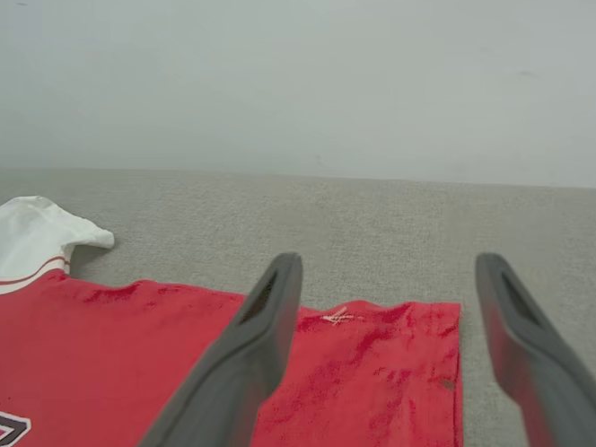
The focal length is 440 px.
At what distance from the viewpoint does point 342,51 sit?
0.548 metres

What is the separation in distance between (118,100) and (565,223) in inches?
24.06

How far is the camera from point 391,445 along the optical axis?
0.680ft

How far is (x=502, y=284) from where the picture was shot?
0.293 ft

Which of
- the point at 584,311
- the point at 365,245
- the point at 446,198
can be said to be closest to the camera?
the point at 584,311

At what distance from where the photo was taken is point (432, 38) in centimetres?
50.5

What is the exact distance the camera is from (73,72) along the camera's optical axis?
0.683 meters

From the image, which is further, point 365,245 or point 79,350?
point 365,245

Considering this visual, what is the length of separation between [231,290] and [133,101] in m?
0.456

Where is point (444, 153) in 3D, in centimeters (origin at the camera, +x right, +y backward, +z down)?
(19.8, -57.4, -9.5)

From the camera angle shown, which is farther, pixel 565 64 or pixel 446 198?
pixel 565 64

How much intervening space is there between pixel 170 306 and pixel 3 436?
0.106 meters

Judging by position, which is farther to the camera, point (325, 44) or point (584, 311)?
point (325, 44)

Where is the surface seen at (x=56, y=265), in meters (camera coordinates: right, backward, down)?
(-0.176, -0.360, 0.032)

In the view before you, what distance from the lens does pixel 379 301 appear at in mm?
291

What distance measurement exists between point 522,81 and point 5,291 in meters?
0.546

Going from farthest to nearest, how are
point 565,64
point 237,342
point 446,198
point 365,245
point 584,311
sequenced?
1. point 565,64
2. point 446,198
3. point 365,245
4. point 584,311
5. point 237,342

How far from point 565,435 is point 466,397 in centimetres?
18.2

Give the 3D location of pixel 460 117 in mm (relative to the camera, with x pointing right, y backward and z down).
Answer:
(208, -542, -138)

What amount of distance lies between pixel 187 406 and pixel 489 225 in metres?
0.331

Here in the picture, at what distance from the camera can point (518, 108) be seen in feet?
1.681

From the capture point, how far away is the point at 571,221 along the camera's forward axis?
1.116ft

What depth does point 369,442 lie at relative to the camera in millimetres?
211
